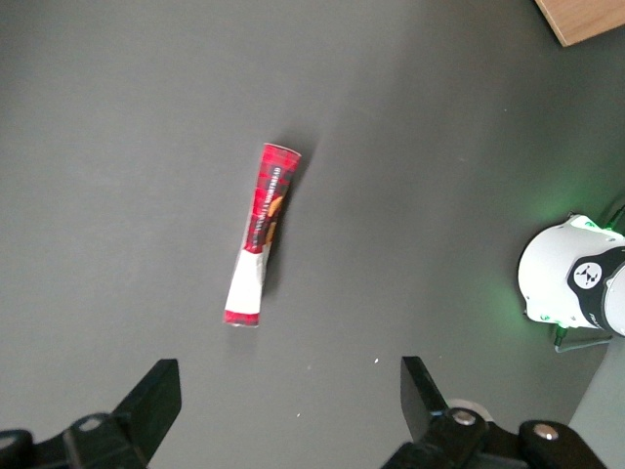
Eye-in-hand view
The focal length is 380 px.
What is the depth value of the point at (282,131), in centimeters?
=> 51 centimeters
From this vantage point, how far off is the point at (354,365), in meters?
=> 0.60 meters
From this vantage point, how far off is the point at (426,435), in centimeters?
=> 10 centimeters
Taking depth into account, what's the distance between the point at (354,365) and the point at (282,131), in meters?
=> 0.37 meters
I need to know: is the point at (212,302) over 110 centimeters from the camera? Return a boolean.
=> false
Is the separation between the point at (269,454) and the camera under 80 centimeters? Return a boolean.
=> true
